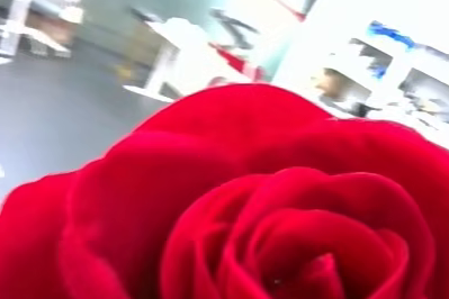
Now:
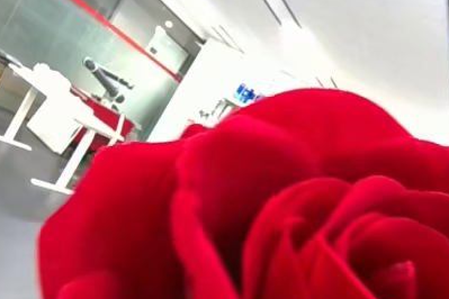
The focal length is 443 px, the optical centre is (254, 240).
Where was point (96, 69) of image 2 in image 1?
[222, 18]
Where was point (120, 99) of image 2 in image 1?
[250, 46]
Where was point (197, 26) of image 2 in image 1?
out of view
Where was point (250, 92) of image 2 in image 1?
[383, 27]
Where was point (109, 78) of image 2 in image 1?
[236, 25]
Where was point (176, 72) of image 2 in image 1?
[301, 12]
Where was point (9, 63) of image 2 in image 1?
[145, 20]
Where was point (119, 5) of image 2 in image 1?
out of view
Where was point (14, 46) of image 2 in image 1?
[151, 3]
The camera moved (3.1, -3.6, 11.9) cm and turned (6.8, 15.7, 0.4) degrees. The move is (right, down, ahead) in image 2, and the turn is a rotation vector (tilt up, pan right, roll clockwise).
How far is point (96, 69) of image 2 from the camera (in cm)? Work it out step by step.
In image 1: (222, 18)
Lens distortion: small
Corrected for the turn = (222, 18) rotated by (-6.8, -15.7, -0.4) degrees = (98, 71)
Shift in x = 98 - 96 = 2 px, too small to triangulate
Depth by eye ≈ 554.2 cm
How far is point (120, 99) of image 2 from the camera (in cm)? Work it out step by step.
In image 1: (250, 46)
Lens distortion: small
Corrected for the turn = (250, 46) rotated by (-6.8, -15.7, -0.4) degrees = (127, 100)
Shift in x = 127 - 120 = 7 px, too small to triangulate
Depth by eye ≈ 584.2 cm
